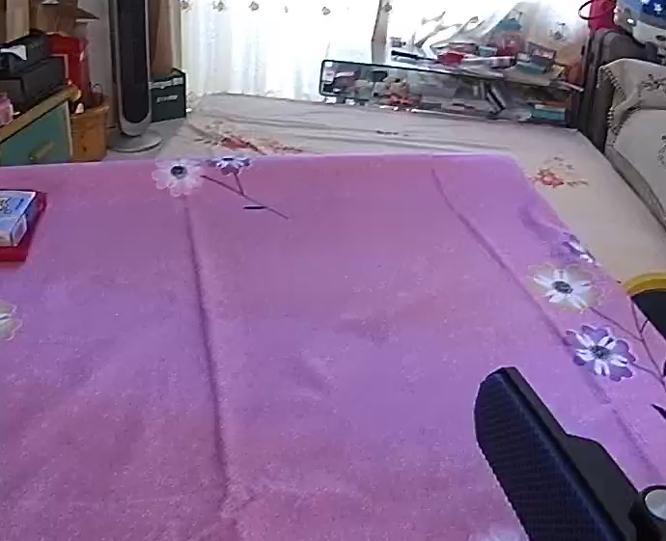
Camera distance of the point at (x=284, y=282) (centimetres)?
47.8 cm
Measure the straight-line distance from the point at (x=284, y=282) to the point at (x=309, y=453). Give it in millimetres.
175 mm
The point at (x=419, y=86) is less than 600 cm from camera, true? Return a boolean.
true
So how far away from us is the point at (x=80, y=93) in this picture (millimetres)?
2248 mm
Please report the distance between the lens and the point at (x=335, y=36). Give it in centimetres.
287.8 cm
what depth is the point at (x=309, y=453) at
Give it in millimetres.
336 mm
